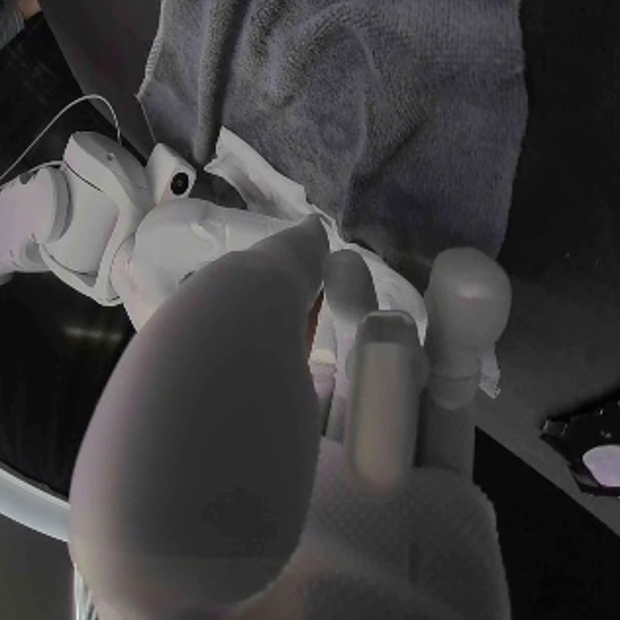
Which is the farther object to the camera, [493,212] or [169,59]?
[169,59]

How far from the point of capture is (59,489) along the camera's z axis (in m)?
0.88

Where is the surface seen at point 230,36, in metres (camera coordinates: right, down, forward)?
(-0.029, -0.089, 0.082)

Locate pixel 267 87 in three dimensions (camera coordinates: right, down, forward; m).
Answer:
(-0.017, -0.081, 0.103)

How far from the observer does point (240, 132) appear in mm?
156

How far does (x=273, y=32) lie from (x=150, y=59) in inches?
4.21

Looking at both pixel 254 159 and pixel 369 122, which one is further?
pixel 254 159

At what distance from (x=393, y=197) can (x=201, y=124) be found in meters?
0.13

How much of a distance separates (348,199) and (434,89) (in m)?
0.07

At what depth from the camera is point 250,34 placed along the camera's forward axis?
3.08 inches

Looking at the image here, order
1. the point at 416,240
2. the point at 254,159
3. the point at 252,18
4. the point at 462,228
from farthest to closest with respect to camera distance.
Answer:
the point at 254,159 > the point at 416,240 > the point at 462,228 > the point at 252,18

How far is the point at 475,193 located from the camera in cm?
8.1

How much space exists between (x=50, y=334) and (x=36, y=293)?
153 millimetres

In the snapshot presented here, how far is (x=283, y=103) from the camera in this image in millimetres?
107

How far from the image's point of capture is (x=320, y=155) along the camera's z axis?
12.6cm

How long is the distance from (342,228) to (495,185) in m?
0.10

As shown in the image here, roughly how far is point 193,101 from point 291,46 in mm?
114

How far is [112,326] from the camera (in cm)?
92.4

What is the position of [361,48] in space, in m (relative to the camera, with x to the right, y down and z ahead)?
(0.018, -0.061, 0.064)

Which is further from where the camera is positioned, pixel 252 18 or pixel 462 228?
pixel 462 228

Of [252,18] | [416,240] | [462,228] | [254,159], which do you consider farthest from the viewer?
[254,159]

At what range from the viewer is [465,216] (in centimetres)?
9.2

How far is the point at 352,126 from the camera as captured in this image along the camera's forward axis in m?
0.10
